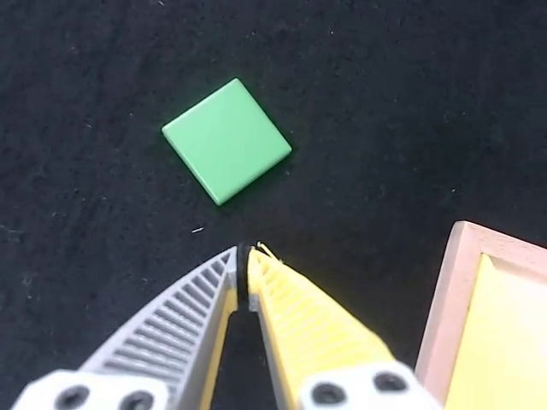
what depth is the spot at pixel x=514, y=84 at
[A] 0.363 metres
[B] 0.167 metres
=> [B]
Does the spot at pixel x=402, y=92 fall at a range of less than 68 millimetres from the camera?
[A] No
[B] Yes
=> [A]
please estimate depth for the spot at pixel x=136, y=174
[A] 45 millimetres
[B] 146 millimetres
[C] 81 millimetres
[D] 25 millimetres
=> [B]
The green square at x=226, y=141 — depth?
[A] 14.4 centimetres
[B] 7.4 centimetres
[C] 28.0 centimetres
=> [A]
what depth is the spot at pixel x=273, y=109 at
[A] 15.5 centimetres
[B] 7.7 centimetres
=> [A]
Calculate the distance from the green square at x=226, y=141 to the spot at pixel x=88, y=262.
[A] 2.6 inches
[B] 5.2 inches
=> [A]
